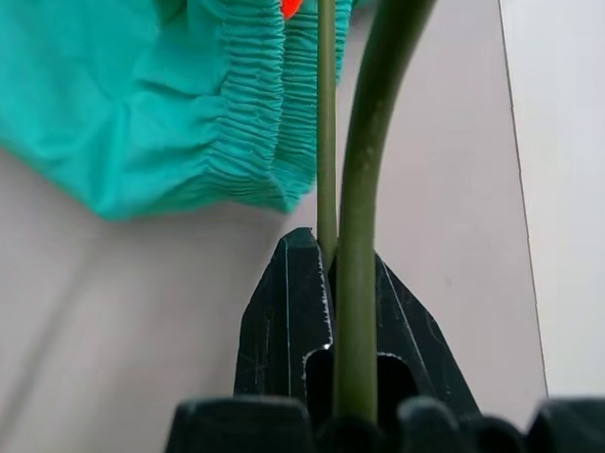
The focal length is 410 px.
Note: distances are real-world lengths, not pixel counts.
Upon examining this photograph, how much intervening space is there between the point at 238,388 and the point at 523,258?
291mm

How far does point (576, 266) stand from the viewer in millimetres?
318

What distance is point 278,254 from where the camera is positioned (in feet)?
0.257

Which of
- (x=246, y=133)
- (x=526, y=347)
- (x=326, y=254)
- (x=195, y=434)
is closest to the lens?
(x=195, y=434)

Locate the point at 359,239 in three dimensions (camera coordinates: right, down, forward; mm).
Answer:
(9, 2, 64)

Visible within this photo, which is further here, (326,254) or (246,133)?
(246,133)

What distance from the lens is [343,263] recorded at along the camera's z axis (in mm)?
64

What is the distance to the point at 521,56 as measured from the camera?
0.308m

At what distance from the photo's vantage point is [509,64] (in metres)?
0.303

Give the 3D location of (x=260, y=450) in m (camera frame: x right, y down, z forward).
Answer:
(-0.005, 0.025, 0.046)

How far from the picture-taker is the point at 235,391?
61mm

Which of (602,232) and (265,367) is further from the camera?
(602,232)

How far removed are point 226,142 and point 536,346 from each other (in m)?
0.288

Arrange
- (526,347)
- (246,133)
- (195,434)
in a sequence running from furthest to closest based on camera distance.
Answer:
(526,347) → (246,133) → (195,434)

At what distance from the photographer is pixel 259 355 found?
62 millimetres

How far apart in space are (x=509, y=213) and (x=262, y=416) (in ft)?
0.957

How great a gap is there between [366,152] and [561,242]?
0.314 meters

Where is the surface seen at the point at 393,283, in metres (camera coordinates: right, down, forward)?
(0.016, 0.010, 0.073)

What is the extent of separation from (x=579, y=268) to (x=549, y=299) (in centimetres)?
4.1

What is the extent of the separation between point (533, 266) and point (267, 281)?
0.287 meters

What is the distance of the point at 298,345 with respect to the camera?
61mm

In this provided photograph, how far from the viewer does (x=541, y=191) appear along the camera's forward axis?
0.308 meters
